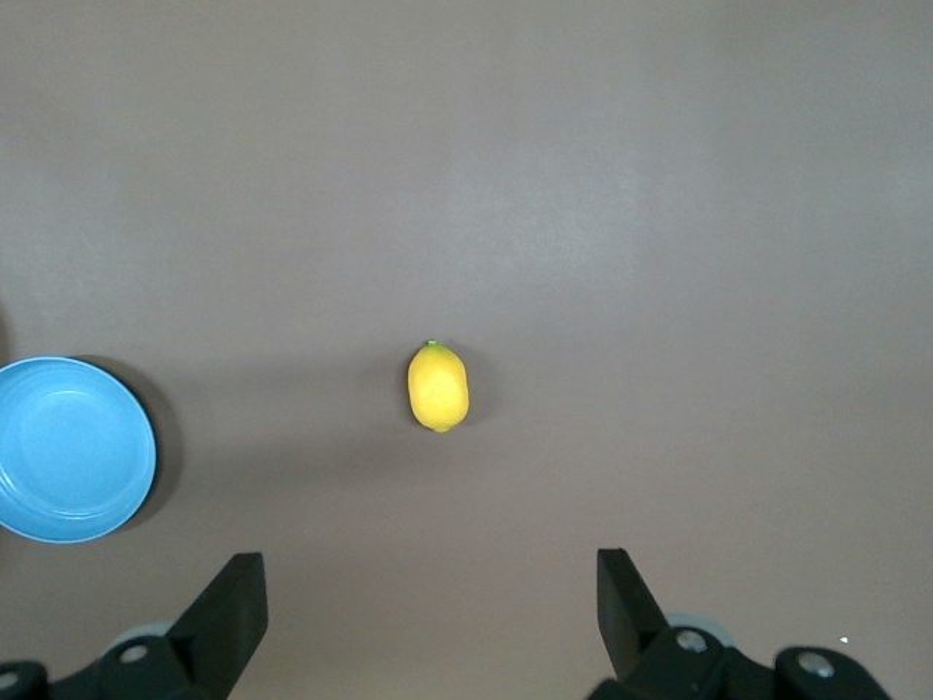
The actual length of the lemon is close to 9.3 centimetres.
The lemon is roughly 5.7 centimetres across.
